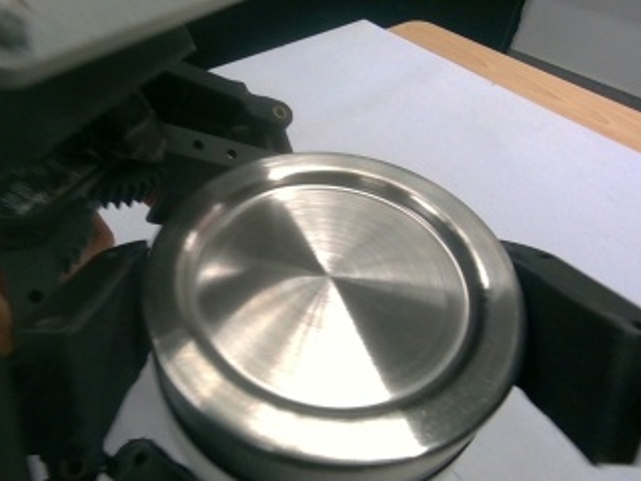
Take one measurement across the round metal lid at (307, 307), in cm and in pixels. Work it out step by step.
Actual size ≈ 6.3 cm
Edge pixels: (147, 291), (520, 329)
Size in the image = √((520 - 147)² + (329 - 291)²) = 375 px
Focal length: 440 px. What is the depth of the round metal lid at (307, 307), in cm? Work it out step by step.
Distance from the camera = focal length × actual size / size in the image = 440 × 6.3 / 375 = 7.4 cm
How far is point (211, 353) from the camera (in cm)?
6.8
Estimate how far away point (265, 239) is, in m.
0.082
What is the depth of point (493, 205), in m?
0.316
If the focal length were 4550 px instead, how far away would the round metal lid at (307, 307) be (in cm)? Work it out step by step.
Distance from the camera = focal length × actual size / size in the image = 4550 × 6.3 / 375 = 76.4 cm
